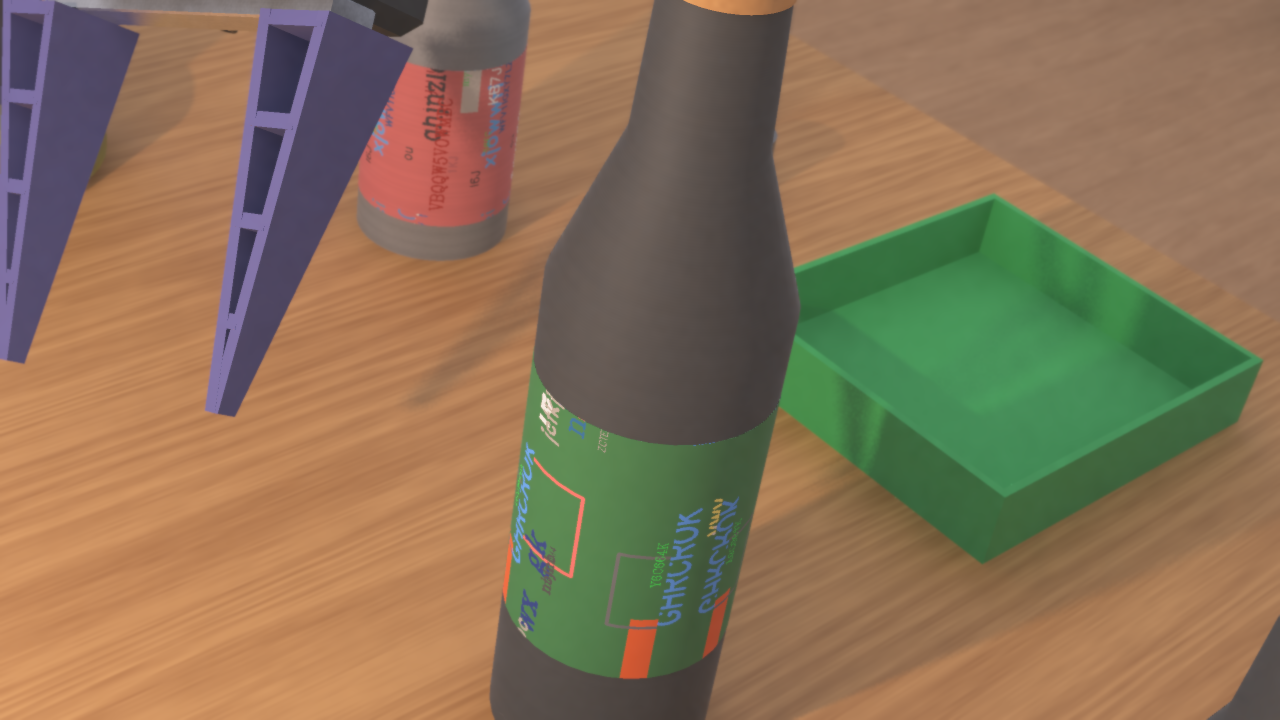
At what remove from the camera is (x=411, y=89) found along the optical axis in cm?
62.3

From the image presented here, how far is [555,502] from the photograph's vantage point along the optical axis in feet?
1.400

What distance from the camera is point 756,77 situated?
0.372 metres

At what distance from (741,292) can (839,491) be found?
0.207 metres

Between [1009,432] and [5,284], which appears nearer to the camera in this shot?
[5,284]

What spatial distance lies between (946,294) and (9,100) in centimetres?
36.9

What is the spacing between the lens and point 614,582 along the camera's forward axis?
0.431 m

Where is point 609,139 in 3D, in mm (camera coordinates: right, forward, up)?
(-13, 755, 92)

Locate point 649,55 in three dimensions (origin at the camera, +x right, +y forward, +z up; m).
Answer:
(0.002, 0.377, 0.064)

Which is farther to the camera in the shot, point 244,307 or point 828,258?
point 828,258

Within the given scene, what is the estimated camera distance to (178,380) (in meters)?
0.585

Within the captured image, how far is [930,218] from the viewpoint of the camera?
683 mm

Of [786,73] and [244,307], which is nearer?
[244,307]

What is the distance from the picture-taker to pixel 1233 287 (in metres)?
2.144

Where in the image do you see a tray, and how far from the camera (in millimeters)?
(1001, 372), 650 millimeters

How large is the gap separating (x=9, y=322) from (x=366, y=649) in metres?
0.134

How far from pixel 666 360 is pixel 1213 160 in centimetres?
217.3

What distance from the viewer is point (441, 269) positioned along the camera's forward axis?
2.160ft
